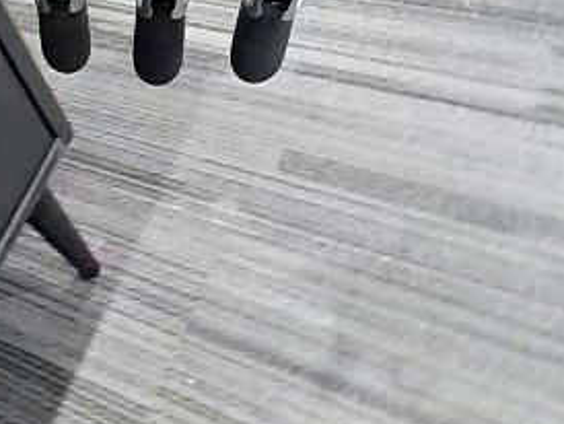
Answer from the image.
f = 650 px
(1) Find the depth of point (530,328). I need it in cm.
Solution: It's 65.2 cm away.
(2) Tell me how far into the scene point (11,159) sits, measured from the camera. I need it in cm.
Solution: About 42.7 cm.
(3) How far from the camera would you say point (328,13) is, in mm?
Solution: Roughly 830 mm.
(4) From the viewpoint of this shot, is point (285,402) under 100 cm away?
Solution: yes
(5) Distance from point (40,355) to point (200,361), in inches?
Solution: Somewhere around 6.7 in.
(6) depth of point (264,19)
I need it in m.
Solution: Point (264,19) sits about 0.150 m away.
